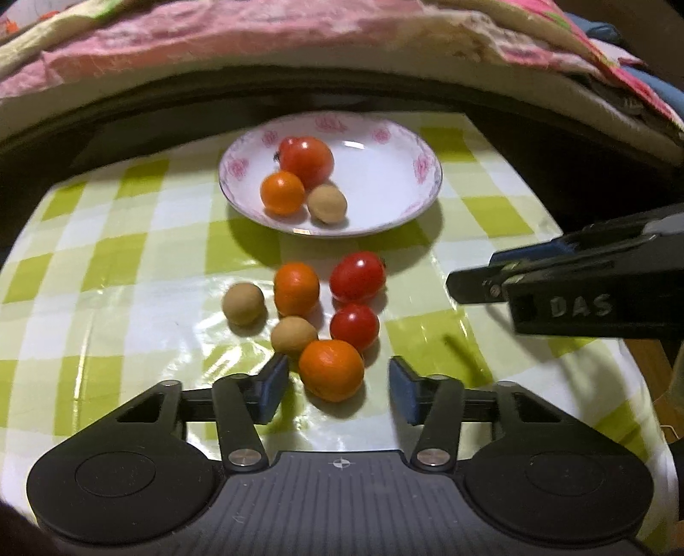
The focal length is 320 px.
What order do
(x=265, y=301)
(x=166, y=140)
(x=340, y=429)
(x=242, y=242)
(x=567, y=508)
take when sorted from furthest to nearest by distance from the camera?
(x=166, y=140) > (x=242, y=242) > (x=265, y=301) > (x=340, y=429) > (x=567, y=508)

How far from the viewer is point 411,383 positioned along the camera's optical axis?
10.8 cm

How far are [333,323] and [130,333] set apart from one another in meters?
0.134

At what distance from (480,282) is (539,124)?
369 mm

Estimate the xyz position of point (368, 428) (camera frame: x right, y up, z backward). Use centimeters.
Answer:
(1.4, -7.3, -15.6)

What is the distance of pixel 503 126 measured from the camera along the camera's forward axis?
341 mm

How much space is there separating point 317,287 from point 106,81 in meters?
0.331

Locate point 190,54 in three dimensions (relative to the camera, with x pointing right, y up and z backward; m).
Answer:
(-0.141, 0.218, -0.213)

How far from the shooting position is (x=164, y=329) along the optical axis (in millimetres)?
180

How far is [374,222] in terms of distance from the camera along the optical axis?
237 mm

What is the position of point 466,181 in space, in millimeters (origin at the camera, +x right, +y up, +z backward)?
(126, 109, -293)

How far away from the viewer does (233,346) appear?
0.179 meters

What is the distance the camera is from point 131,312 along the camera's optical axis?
184 millimetres

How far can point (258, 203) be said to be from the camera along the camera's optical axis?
0.236 m

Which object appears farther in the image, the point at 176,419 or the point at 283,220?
the point at 283,220

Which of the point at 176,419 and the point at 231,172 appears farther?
the point at 231,172

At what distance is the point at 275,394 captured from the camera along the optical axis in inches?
4.72

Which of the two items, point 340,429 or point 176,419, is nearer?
point 176,419

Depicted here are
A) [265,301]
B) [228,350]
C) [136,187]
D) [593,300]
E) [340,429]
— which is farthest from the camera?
[136,187]

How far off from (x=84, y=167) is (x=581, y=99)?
66.7 cm

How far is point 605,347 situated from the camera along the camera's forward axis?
0.184m

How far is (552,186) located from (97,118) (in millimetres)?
650

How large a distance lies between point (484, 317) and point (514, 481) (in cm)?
16.5
